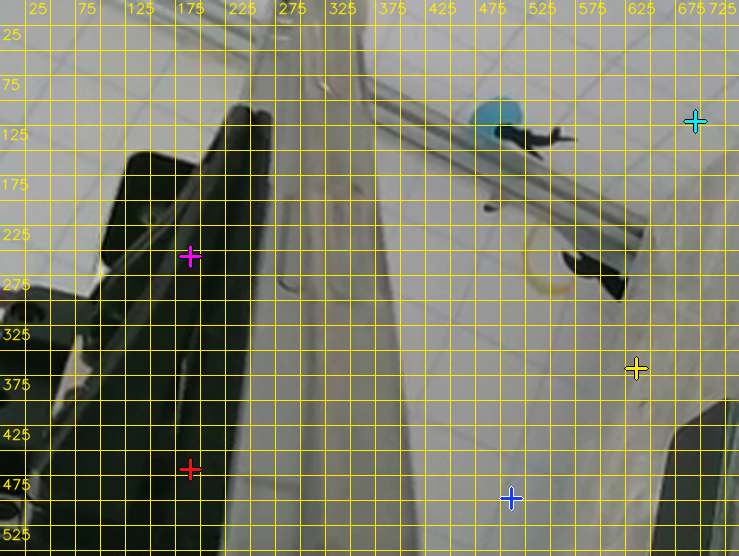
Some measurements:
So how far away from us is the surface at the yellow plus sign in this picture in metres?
0.782

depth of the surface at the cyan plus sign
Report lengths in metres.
0.808

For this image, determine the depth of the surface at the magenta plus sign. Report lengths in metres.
0.197

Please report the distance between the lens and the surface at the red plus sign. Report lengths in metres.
0.211

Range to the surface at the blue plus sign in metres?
0.886

